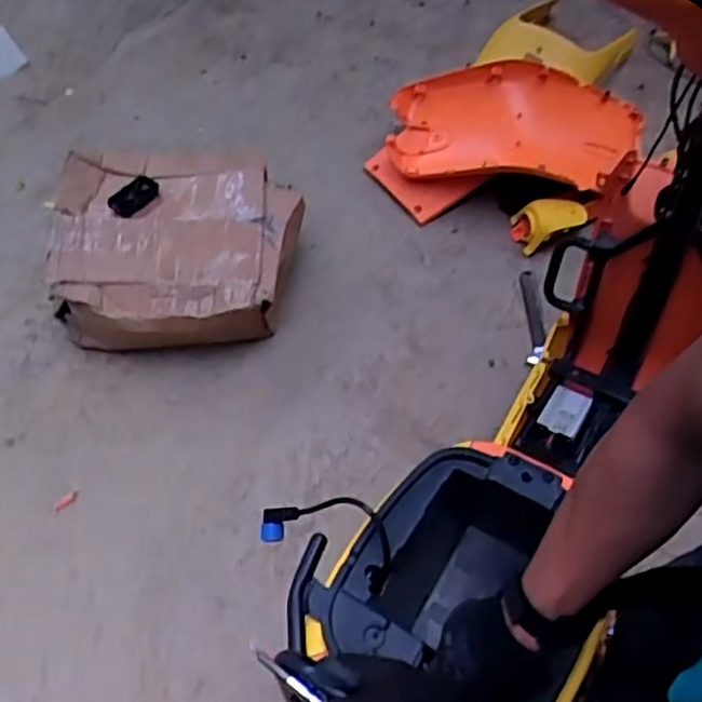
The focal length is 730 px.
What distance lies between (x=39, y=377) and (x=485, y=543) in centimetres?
98.3

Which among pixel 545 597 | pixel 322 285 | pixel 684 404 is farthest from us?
pixel 322 285

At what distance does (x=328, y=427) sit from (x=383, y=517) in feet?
2.252

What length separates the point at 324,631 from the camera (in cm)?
76.9

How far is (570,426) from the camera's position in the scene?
4.195ft

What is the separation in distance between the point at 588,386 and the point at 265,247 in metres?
0.690

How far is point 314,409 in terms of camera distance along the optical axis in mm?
1519

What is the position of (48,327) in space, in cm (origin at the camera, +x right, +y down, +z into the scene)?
(-66.7, -5.1, 160.6)

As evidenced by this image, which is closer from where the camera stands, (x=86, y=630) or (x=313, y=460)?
(x=86, y=630)

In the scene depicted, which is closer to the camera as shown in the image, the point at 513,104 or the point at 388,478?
the point at 388,478

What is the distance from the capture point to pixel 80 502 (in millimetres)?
1405

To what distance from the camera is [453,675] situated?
25.10 inches

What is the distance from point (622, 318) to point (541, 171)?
628mm

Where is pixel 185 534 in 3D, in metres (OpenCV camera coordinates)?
(-0.313, 0.346, 1.377)

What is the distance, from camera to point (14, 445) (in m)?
1.466

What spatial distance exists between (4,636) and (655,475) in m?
1.192

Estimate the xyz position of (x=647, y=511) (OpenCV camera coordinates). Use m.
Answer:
(0.214, 0.116, 0.527)

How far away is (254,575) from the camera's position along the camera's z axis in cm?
133.0

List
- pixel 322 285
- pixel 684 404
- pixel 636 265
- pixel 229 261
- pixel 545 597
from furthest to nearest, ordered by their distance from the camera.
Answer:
pixel 322 285
pixel 229 261
pixel 636 265
pixel 545 597
pixel 684 404

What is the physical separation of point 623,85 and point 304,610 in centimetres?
185.2

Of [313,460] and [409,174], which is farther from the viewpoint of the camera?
[409,174]

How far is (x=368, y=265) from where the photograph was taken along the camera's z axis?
1700 mm

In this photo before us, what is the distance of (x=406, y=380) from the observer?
5.184 feet
